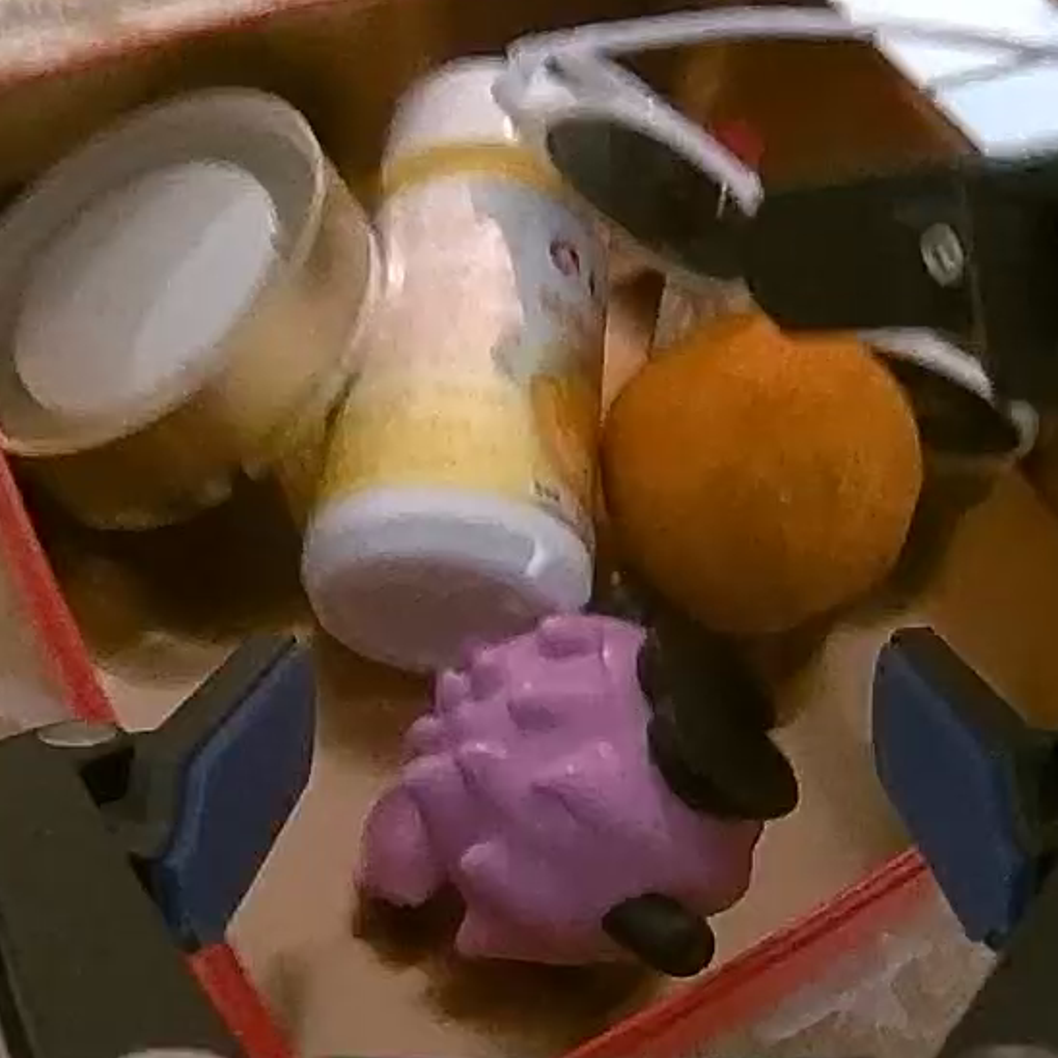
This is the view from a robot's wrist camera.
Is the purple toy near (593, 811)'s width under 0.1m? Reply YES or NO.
YES

